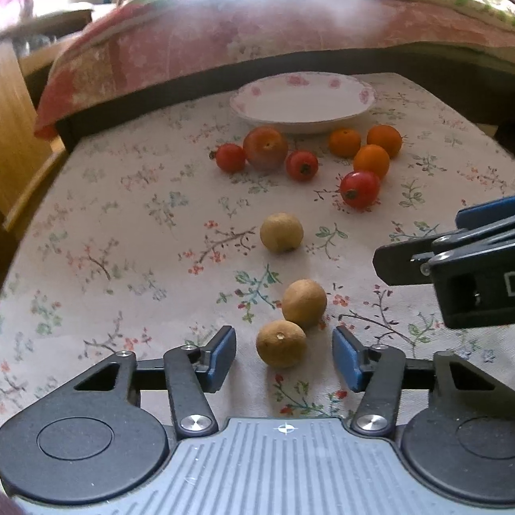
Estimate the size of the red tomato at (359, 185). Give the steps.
Physical span ≈ 2.9 cm
Endpoints: (359, 172), (359, 209)
Span in the image = 209 - 172 = 37 px
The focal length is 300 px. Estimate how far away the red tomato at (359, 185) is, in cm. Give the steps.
Depth = focal length · physical span / span in the image = 300 · 2.9 / 37 = 23.5 cm
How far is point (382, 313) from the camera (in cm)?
17.6
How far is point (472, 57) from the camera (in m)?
0.416
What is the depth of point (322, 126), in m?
0.276
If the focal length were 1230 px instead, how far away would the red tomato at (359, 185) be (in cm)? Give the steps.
Depth = focal length · physical span / span in the image = 1230 · 2.9 / 37 = 96.4 cm
